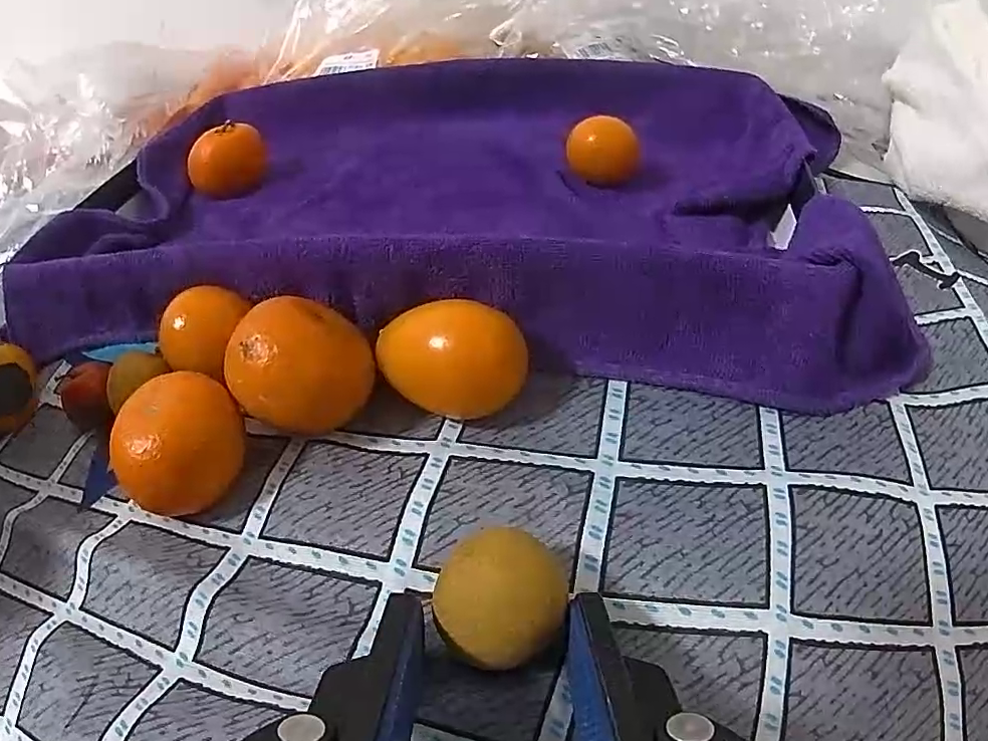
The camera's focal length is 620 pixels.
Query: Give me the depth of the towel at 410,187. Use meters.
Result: The distance between the lens and the towel at 410,187 is 0.258 m.
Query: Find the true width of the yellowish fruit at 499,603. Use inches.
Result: From the image, the width of the yellowish fruit at 499,603 is estimated at 1.0 in.
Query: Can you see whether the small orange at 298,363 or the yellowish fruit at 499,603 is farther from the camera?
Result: Of the small orange at 298,363 and the yellowish fruit at 499,603, the one farther from the camera is the small orange.
